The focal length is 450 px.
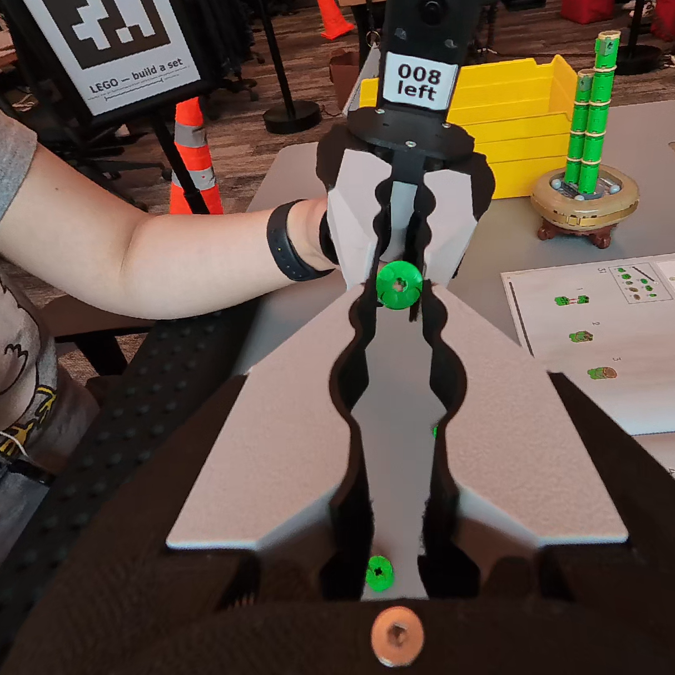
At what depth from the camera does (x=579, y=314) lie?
36.4 cm

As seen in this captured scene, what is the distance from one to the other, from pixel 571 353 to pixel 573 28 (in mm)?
4513

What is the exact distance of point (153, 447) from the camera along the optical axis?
345 mm

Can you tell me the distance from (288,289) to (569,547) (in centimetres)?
44.3

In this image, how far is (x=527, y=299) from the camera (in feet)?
1.29

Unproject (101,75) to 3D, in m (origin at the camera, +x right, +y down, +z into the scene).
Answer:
(-0.380, -0.437, 0.800)

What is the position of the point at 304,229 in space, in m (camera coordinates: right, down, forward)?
(-0.022, -0.085, 0.355)

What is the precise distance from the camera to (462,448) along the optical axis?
7.6 cm

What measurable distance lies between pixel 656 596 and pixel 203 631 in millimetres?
55

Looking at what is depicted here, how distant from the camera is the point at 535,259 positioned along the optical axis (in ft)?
1.41

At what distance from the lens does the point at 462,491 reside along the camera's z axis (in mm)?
69

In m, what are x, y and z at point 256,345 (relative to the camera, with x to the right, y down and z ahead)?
(-0.071, 0.006, 0.436)

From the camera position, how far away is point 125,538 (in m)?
0.07

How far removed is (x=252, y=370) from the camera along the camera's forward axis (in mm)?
101

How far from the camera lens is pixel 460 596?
24.5 cm

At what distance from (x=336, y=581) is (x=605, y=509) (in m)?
0.24
